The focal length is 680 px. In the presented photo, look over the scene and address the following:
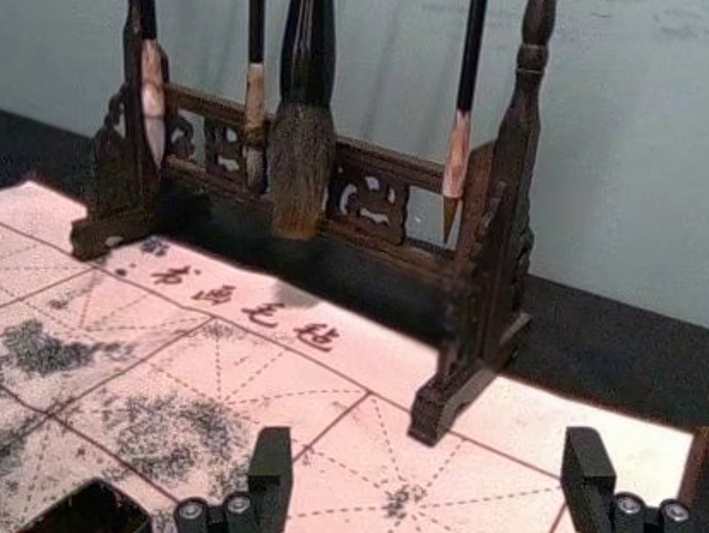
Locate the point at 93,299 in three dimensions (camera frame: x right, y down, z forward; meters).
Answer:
(-0.147, 0.018, 0.391)

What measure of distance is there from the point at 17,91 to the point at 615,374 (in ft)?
2.02

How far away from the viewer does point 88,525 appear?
0.22m

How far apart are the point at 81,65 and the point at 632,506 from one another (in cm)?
60.7

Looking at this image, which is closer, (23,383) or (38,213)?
(23,383)

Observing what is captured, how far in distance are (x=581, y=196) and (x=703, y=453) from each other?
6.68 inches

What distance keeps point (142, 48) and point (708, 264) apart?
34.7 centimetres

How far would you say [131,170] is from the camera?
0.43 m

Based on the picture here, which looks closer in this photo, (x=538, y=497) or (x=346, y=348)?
(x=538, y=497)

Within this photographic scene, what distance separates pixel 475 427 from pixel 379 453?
0.05 m

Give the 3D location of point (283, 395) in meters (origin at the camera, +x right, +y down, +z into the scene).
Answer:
(-0.033, 0.060, 0.322)

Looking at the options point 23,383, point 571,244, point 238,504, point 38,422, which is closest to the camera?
point 238,504

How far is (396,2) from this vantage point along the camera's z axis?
16.78 inches

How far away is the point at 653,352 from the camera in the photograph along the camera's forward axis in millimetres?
364

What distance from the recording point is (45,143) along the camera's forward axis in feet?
2.01

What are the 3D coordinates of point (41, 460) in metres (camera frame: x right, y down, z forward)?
(-0.125, 0.078, 0.282)

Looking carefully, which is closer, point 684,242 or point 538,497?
point 538,497

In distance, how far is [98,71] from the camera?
1.975 feet

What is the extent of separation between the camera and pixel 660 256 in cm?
39.0

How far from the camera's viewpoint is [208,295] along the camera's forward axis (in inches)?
15.71

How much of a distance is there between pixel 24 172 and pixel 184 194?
0.17 meters

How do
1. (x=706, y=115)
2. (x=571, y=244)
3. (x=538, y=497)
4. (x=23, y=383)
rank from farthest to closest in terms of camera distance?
(x=571, y=244)
(x=706, y=115)
(x=23, y=383)
(x=538, y=497)

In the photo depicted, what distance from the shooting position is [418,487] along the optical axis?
0.905 feet
